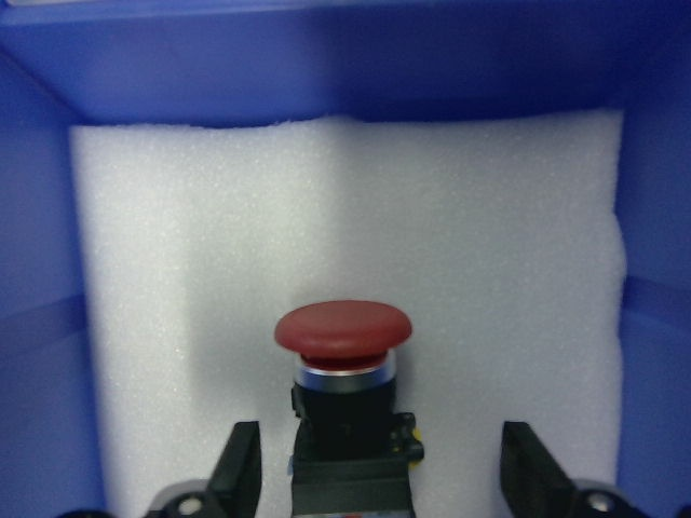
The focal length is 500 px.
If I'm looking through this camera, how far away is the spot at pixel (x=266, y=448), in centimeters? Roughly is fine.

17 cm

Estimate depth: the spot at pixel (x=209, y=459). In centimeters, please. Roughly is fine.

17 cm

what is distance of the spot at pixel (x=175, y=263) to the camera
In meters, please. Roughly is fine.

0.16 m

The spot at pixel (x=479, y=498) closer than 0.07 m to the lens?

No

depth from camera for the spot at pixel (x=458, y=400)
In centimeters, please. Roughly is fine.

16 cm

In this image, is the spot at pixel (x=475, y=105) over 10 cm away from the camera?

Yes

